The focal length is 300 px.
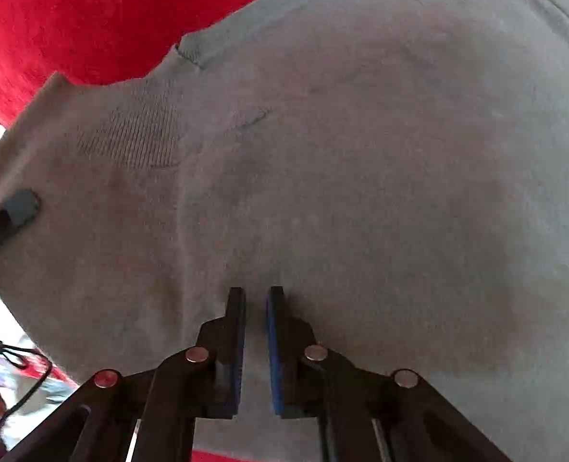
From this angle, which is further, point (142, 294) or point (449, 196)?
point (142, 294)

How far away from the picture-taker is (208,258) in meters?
0.14

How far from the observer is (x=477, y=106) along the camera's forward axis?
107mm

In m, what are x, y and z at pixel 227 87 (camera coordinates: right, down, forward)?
(-0.034, -0.088, 0.165)

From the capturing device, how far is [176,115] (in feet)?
0.56

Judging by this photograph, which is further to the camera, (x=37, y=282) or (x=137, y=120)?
(x=137, y=120)

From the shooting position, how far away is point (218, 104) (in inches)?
6.44

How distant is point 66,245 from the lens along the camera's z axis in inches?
5.58

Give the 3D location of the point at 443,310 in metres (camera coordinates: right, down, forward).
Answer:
(0.066, 0.033, 0.106)

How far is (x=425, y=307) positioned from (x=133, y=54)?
0.884ft

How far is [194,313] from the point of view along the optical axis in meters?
0.14

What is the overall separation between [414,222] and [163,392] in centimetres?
11.0

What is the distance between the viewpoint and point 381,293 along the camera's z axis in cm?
11.7

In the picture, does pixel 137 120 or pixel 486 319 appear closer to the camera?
pixel 486 319

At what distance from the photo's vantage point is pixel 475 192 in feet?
0.35

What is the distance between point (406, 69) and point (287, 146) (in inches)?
2.92

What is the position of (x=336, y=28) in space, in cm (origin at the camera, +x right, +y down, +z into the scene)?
(3.3, -11.6, 14.0)

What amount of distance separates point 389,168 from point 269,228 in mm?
61

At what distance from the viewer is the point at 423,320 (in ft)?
0.35

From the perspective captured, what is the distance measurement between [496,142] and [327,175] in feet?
0.27

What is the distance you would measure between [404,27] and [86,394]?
8.15 inches
